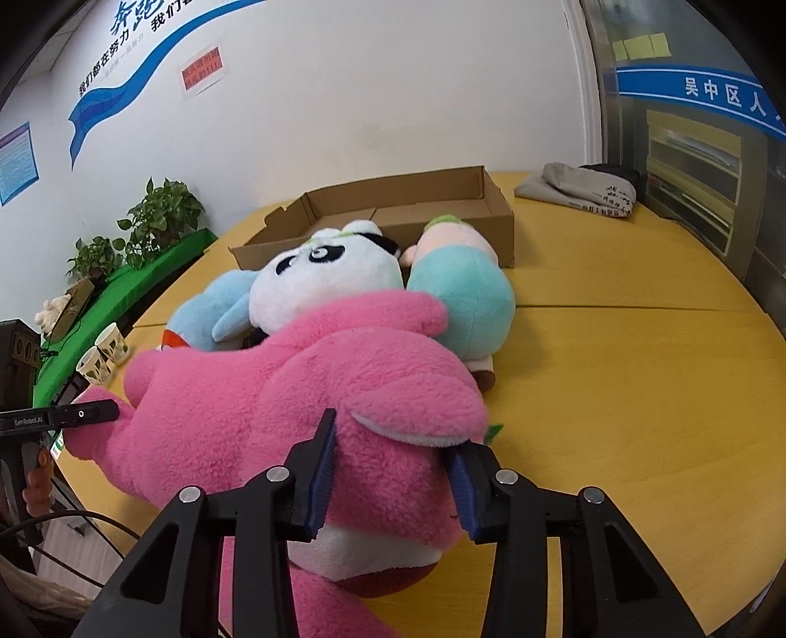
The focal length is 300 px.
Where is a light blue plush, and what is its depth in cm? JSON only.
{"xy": [460, 275], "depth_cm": 23.8}
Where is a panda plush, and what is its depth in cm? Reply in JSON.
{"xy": [353, 260], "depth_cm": 26.6}
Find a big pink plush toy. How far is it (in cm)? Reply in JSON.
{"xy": [209, 419], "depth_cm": 14.4}
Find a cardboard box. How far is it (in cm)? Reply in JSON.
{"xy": [399, 202], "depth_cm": 67.4}
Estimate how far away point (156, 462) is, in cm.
14.1
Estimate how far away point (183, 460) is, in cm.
13.4
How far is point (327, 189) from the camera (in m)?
0.673
